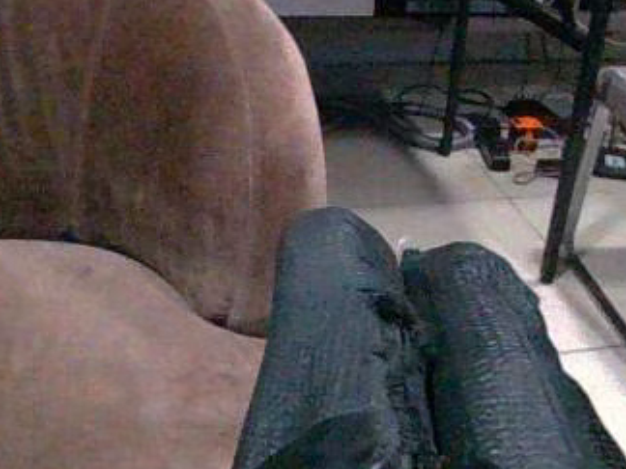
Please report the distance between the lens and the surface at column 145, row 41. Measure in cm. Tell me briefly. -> Close to 83.0 centimetres.
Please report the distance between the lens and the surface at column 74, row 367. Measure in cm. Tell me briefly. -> Close to 71.1 centimetres.
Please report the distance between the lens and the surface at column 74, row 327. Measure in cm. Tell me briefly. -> Close to 76.7 centimetres.
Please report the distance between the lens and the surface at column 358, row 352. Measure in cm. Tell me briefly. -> Close to 6.8 centimetres.
